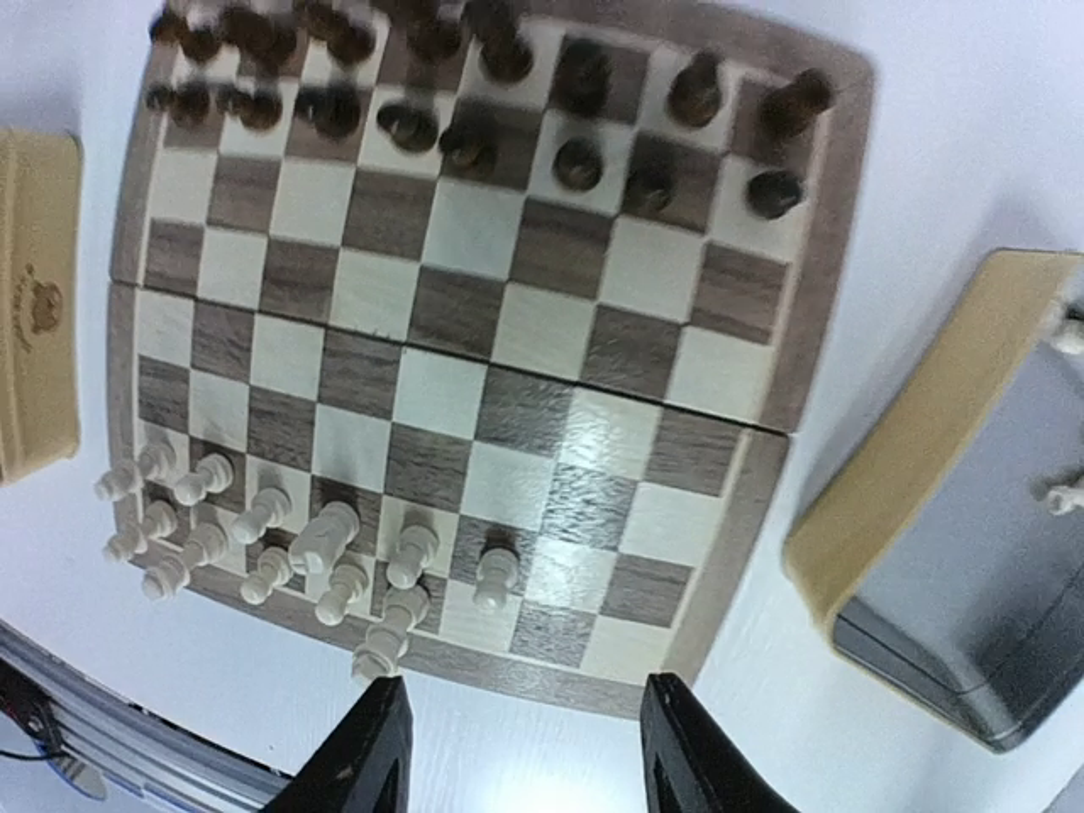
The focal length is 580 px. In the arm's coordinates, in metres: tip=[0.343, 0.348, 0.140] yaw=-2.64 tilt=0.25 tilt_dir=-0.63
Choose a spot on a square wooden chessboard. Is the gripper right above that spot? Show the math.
Square wooden chessboard: pixel (400, 337)
Spot straight below the gripper: (561, 475)
Gap right in the picture ≈ -0.056 m
Gap up in the picture ≈ 0.050 m
Picture right, in the arm's axes = (cos(yaw), sin(yaw)) = (cos(-2.64), sin(-2.64)) = (-0.877, -0.481)
Picture up, in the arm's axes = (-sin(yaw), cos(yaw)) = (0.481, -0.877)
Move = gap right * picture right + gap up * picture up = -0.056 * (-0.877, -0.481) + 0.050 * (0.481, -0.877) = (0.073, -0.017) m
Goal = tip + move = (0.343, 0.348) + (0.073, -0.017) = (0.416, 0.331) m
Distance to move = sqrt(0.073^2 + (-0.017)^2) = 0.075 m
Lined up (within 0.02 m)? 0.075 >= 0.02, so no
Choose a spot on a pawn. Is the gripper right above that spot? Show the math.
Pawn: pixel (773, 193)
Spot straight below the gripper: (561, 475)
Gap right in the picture ≈ 0.067 m
Gap up in the picture ≈ 0.097 m
Picture right, in the arm's axes = (cos(yaw), sin(yaw)) = (cos(-2.64), sin(-2.64)) = (-0.877, -0.481)
Picture up, in the arm's axes = (-sin(yaw), cos(yaw)) = (0.481, -0.877)
Move = gap right * picture right + gap up * picture up = 0.067 * (-0.877, -0.481) + 0.097 * (0.481, -0.877) = (-0.012, -0.117) m
Goal = tip + move = (0.343, 0.348) + (-0.012, -0.117) = (0.331, 0.231) m
Distance to move = sqrt((-0.012)^2 + (-0.117)^2) = 0.118 m
Lined up (within 0.02 m)? 0.118 >= 0.02, so no
